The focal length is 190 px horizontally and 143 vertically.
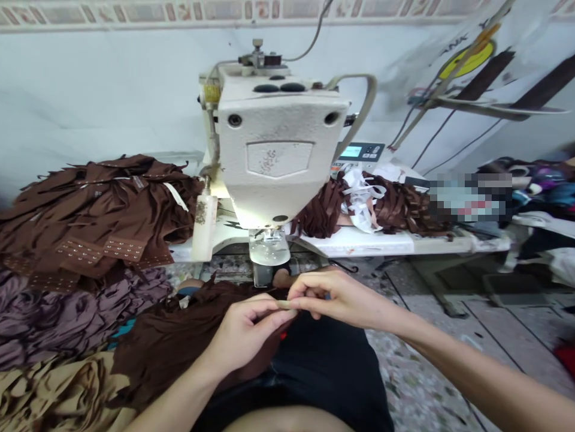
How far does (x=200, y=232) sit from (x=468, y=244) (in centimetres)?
66.0

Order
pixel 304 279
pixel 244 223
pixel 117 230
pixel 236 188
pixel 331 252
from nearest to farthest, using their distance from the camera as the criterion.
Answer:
1. pixel 236 188
2. pixel 244 223
3. pixel 304 279
4. pixel 117 230
5. pixel 331 252

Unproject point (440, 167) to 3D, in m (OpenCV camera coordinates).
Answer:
(0.724, -0.315, 1.092)

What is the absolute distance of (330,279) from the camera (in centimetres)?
26.4

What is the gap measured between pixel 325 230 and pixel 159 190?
1.392ft

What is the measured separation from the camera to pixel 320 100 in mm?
118

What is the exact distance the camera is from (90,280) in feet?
1.002

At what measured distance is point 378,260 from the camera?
1118 mm

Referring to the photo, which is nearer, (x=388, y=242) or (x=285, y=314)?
(x=285, y=314)

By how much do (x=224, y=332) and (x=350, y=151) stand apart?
68.8cm

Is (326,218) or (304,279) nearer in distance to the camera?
(304,279)

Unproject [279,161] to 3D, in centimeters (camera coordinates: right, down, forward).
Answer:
(-0.7, -5.5, 14.5)

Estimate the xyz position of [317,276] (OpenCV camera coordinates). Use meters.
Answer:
(0.039, 0.111, 0.275)

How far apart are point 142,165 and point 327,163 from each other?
53.3 cm

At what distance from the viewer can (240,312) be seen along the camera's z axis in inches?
9.98

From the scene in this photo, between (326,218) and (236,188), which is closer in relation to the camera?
(236,188)

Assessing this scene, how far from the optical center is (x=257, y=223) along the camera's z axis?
22.5 centimetres

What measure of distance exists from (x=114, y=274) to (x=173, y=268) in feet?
2.936

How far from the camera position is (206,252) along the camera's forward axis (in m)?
0.184

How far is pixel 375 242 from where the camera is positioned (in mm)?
524

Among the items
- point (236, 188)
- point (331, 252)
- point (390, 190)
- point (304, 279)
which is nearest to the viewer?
point (236, 188)

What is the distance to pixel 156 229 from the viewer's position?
0.335 meters

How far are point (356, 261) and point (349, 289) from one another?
111.9 cm
